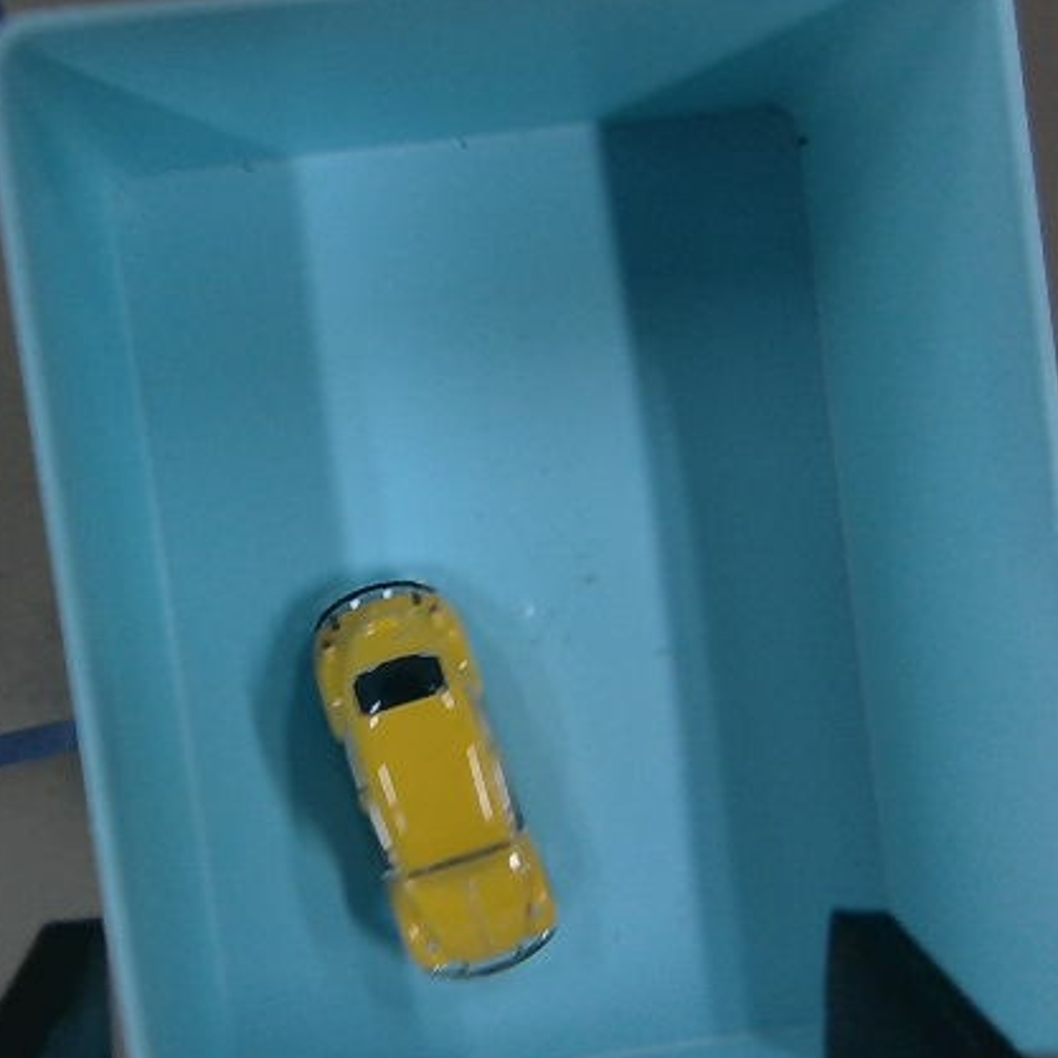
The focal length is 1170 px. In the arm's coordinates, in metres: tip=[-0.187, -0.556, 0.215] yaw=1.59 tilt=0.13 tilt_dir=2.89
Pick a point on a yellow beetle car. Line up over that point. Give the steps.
Yellow beetle car: at (432, 772)
Where the gripper would land: (396, 745)
Offset right in the picture ≈ 0.010 m
Offset up in the picture ≈ -0.008 m
Picture right, in the arm's axes = (cos(yaw), sin(yaw)) = (cos(1.59), sin(1.59)) = (-0.019, 1.000)
Picture up, in the arm's axes = (-sin(yaw), cos(yaw)) = (-1.000, -0.019)
Move = offset right · picture right + offset up · picture up = 0.010 · (-0.019, 1.000) + (-0.008) · (-1.000, -0.019) = (0.008, 0.010) m
Target = tip + move = (-0.187, -0.556) + (0.008, 0.010) = (-0.179, -0.546) m
Length of the move = √(0.008² + 0.010²) = 0.013 m
Lined up already (within 0.02 m)? 0.013 < 0.02, so yes
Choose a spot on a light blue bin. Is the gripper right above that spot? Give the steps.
Light blue bin: at (46, 417)
Where the gripper would land: (396, 745)
Offset right in the picture ≈ -0.082 m
Offset up in the picture ≈ 0.087 m
Picture right, in the arm's axes = (cos(yaw), sin(yaw)) = (cos(1.59), sin(1.59)) = (-0.019, 1.000)
Picture up, in the arm's axes = (-sin(yaw), cos(yaw)) = (-1.000, -0.019)
Move = offset right · picture right + offset up · picture up = -0.082 · (-0.019, 1.000) + 0.087 · (-1.000, -0.019) = (-0.085, -0.084) m
Target = tip + move = (-0.187, -0.556) + (-0.085, -0.084) = (-0.272, -0.640) m
Length of the move = √((-0.085)² + (-0.084)²) = 0.120 m
Lined up (within 0.02 m)? 0.120 ≥ 0.02, so no
